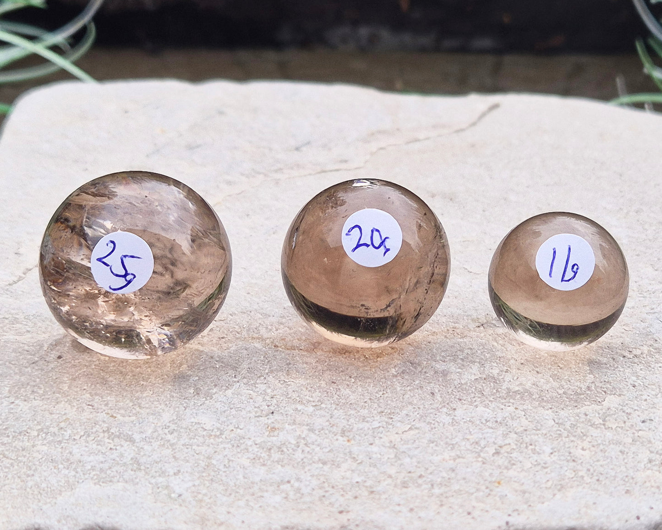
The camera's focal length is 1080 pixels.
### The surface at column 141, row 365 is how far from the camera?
6.1 inches.

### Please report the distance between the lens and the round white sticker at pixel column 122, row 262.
5.6 inches.

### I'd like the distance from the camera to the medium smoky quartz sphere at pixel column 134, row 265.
5.6 inches.

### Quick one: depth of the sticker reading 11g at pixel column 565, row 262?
5.8 inches.

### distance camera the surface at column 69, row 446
5.5 inches.

